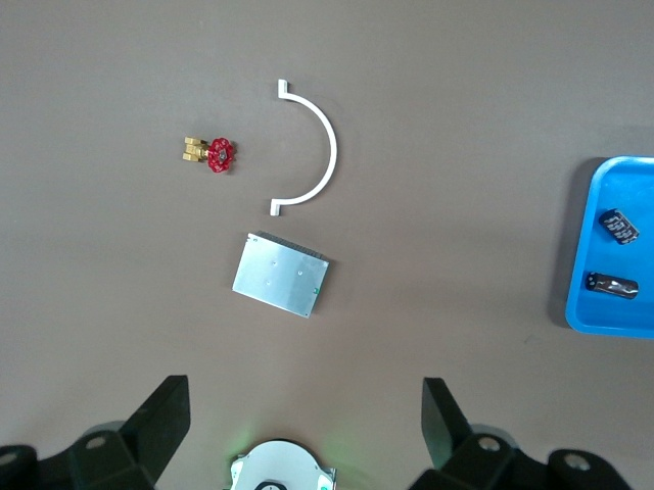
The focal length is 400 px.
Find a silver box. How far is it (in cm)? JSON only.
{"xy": [280, 273], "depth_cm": 61.2}
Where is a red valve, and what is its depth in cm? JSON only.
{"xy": [221, 150], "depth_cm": 58.3}
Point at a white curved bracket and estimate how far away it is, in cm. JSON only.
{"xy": [282, 86], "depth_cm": 56.8}
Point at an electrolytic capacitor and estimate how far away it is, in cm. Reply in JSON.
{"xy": [625, 288], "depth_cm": 57.4}
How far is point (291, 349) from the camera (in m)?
0.677
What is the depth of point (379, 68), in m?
0.570
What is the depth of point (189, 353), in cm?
69.6
